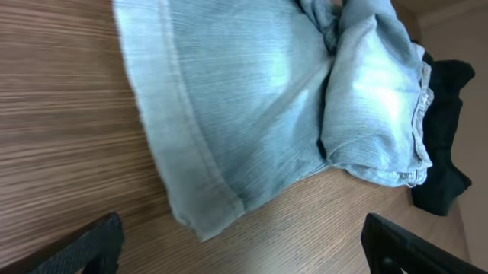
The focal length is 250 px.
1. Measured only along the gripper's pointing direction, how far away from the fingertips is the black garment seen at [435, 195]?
25.2 centimeters
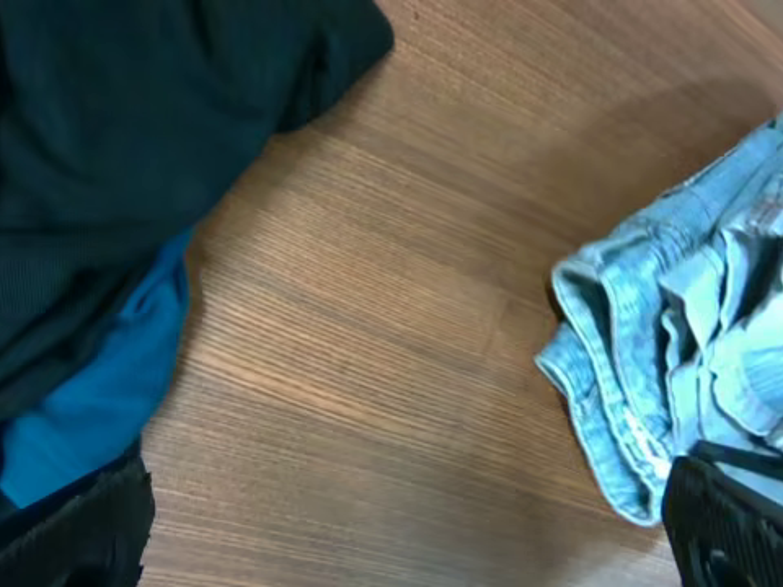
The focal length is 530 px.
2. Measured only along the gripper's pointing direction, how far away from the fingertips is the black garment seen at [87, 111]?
11.8 centimeters
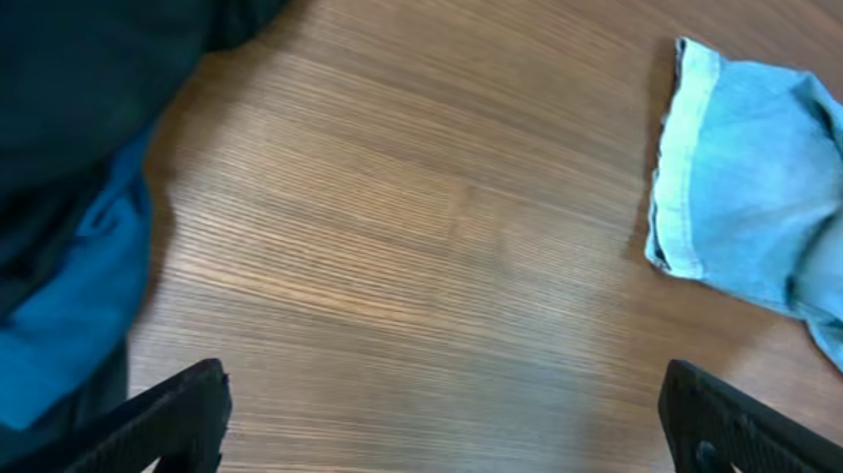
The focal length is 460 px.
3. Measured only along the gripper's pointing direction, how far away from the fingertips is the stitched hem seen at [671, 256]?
23.3 centimeters
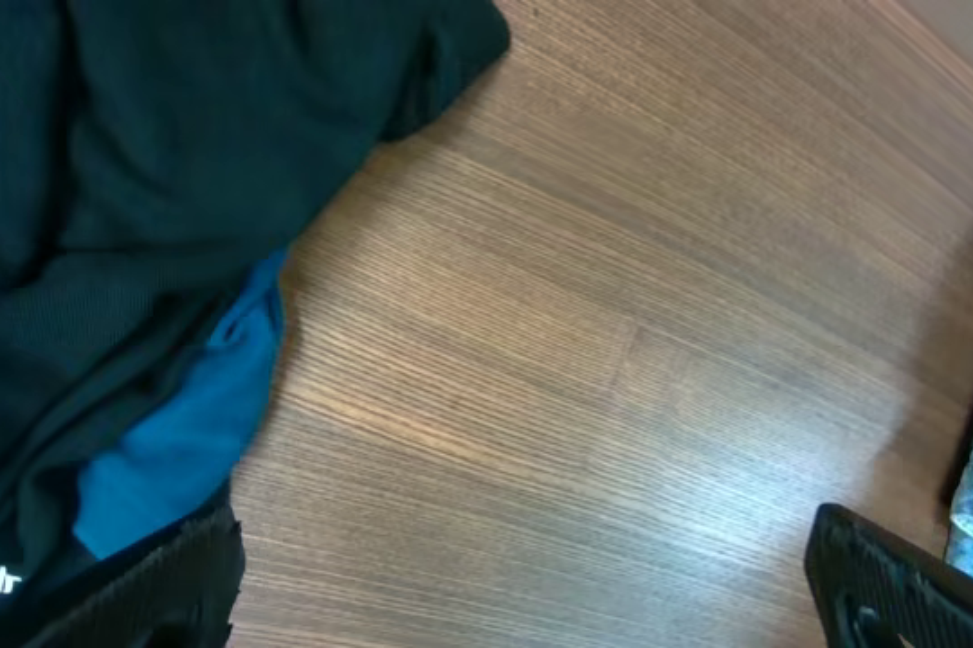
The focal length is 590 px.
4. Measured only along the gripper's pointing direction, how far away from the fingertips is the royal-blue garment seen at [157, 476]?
9.1 centimeters
